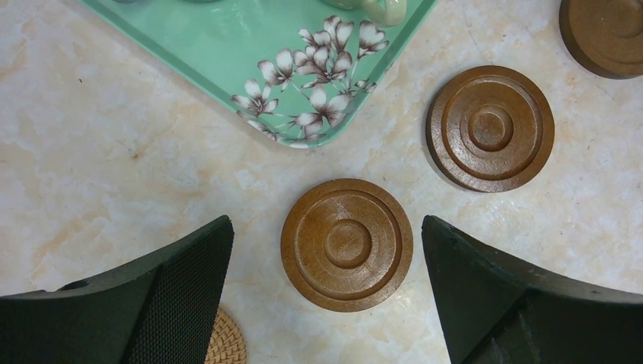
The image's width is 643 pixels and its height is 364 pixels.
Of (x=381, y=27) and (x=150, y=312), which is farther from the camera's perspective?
(x=381, y=27)

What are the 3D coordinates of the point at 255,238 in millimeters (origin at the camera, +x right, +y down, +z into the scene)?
(-60, 48, 277)

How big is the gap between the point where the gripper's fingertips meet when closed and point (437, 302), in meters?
0.06

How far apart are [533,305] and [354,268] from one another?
0.682 feet

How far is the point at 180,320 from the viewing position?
3.76 inches

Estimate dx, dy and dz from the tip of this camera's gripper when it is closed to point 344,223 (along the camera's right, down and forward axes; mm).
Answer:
(15, 15, 124)

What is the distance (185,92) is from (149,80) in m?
0.03

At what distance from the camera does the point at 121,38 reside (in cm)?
27.9

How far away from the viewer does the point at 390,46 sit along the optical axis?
28.3 cm

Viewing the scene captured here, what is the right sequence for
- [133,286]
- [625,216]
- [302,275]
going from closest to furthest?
[133,286] < [302,275] < [625,216]

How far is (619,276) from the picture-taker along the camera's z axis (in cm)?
28.7

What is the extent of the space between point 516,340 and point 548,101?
0.29 metres

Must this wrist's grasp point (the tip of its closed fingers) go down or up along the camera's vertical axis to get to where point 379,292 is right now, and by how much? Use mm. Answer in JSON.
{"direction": "down", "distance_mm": 71}

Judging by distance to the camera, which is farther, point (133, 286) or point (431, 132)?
point (431, 132)

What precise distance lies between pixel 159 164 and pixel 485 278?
26.6cm

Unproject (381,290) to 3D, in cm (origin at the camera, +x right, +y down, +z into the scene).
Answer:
(4.5, 8.9, 26.9)

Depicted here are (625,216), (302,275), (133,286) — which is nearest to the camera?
(133,286)

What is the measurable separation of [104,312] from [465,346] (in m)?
0.10

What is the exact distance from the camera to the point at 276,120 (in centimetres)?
27.8

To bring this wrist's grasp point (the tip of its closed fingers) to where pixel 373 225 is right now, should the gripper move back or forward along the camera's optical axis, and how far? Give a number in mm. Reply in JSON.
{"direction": "forward", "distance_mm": 124}

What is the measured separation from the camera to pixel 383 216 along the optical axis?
0.896 ft

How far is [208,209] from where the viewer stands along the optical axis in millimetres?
276

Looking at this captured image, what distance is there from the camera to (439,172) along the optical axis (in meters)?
0.28

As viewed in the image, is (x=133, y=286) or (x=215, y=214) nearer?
(x=133, y=286)

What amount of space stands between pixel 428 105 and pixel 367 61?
6.5 cm

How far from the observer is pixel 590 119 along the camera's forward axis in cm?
29.2

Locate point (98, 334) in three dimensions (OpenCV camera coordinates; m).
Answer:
(-0.043, 0.029, 0.061)
